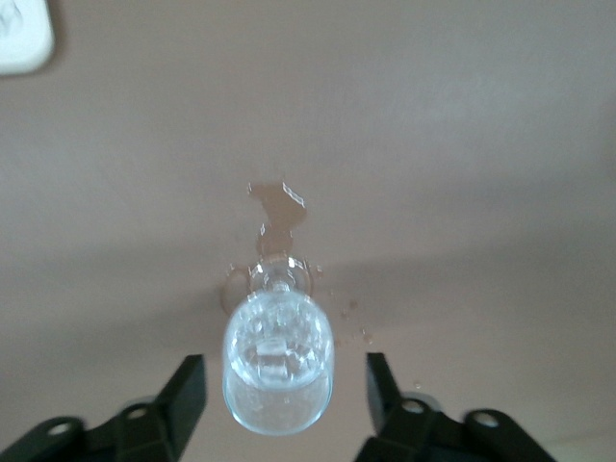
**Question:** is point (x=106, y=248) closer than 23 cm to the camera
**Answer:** Nope

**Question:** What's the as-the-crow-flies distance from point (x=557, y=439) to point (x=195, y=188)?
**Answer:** Approximately 52.6 cm

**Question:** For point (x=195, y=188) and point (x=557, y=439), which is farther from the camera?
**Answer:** Point (x=557, y=439)

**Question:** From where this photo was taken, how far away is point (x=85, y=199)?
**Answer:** Approximately 38.2 cm

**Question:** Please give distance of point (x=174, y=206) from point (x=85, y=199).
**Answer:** Approximately 9.2 cm

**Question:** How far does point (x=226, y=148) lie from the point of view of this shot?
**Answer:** Approximately 38.3 cm

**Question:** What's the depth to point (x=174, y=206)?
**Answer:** Approximately 38.9 cm

